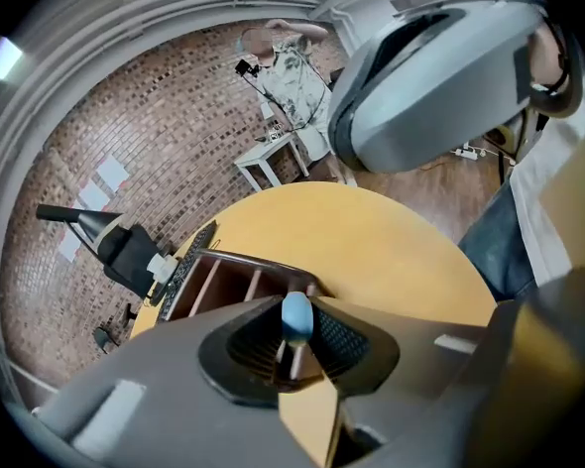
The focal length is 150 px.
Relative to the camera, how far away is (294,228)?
307 millimetres

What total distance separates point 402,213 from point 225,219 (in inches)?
20.94

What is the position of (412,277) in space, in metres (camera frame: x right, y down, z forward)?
(0.142, 0.053, 0.147)

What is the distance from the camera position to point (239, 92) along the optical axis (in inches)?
47.19

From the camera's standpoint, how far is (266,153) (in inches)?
42.22

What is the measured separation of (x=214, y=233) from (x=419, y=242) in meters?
0.557

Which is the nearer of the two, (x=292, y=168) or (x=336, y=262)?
(x=336, y=262)

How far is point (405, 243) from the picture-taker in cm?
17.5

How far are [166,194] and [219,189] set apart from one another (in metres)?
0.542

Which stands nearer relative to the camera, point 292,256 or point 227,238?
point 292,256

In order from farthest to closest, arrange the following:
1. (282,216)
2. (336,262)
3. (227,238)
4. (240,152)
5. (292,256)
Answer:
(240,152), (227,238), (282,216), (292,256), (336,262)

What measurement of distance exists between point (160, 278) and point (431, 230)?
29.87 inches

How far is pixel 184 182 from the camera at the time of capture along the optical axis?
4.022ft

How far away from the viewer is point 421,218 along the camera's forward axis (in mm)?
179

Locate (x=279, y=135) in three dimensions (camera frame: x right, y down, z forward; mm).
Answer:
(-115, -837, 1116)

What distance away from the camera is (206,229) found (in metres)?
0.494

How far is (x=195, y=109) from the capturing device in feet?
3.376

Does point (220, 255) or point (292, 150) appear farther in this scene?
point (292, 150)

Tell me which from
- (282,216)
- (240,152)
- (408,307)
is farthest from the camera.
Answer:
(240,152)

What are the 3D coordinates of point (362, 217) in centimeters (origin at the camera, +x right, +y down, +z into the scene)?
(11.9, -2.7, 23.9)

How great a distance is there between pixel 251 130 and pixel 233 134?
223mm

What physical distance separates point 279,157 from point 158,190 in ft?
4.636

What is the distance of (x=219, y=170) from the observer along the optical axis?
1398mm
